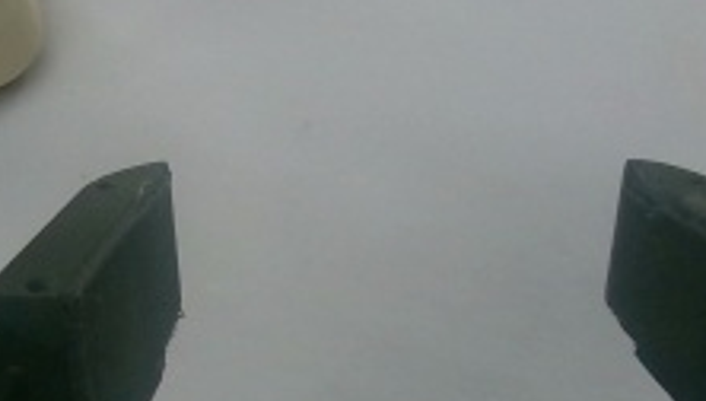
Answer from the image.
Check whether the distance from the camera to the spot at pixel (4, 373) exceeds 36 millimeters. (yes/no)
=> yes
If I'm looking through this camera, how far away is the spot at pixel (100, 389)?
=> 74 millimeters
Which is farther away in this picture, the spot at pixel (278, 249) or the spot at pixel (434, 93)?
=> the spot at pixel (434, 93)
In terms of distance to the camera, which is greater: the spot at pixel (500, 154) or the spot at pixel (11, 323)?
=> the spot at pixel (500, 154)
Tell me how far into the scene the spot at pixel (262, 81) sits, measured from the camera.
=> 220 millimeters
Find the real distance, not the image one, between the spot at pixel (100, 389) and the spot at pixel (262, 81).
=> 157 millimeters
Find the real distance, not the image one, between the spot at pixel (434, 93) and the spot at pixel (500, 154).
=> 30 millimeters
